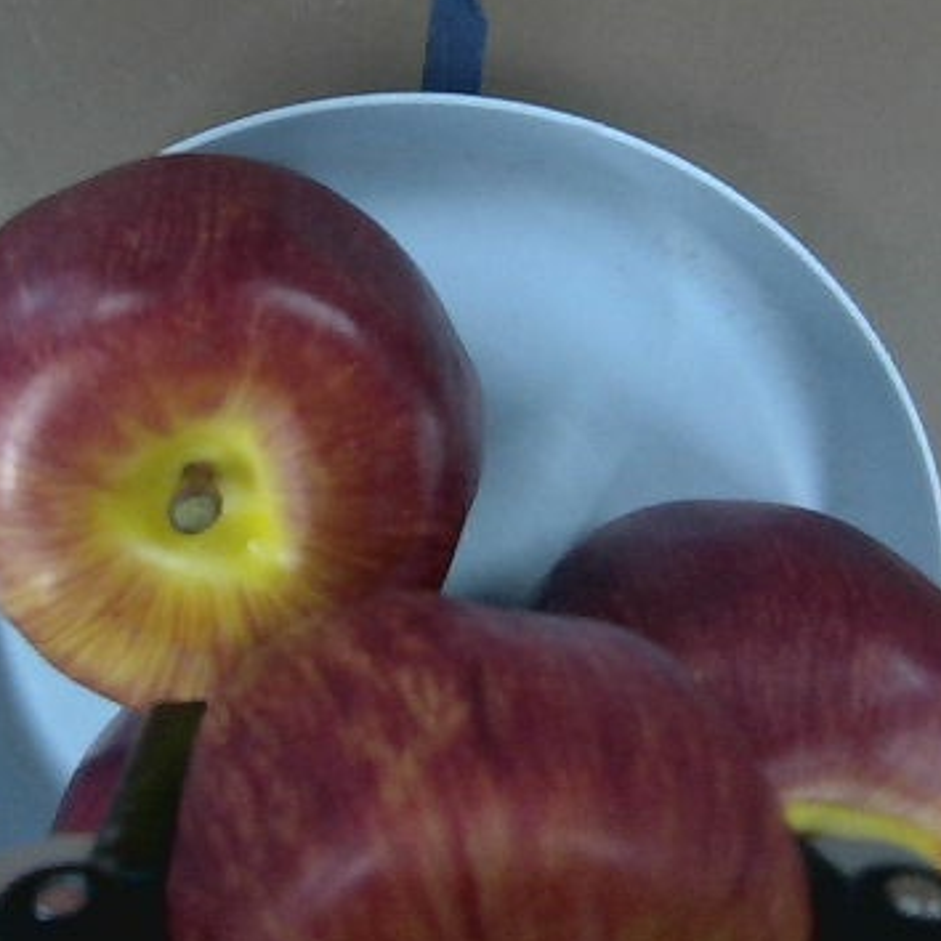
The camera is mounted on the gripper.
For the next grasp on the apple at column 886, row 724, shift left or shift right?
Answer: Right
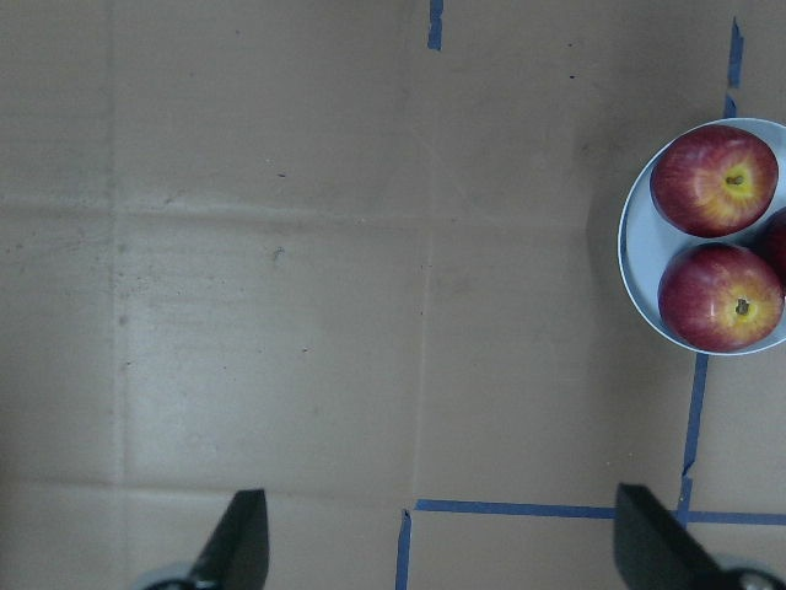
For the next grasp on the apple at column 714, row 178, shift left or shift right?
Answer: Right
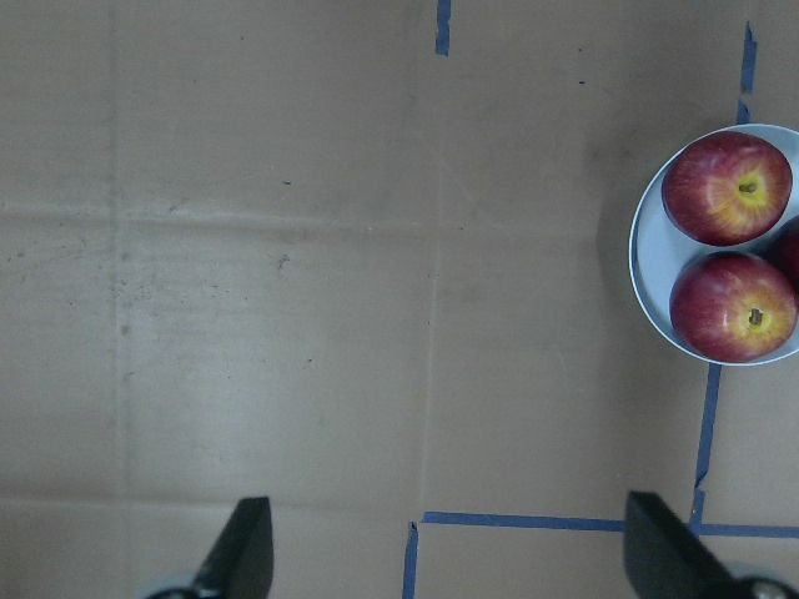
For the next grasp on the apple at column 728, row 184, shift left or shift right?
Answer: Right
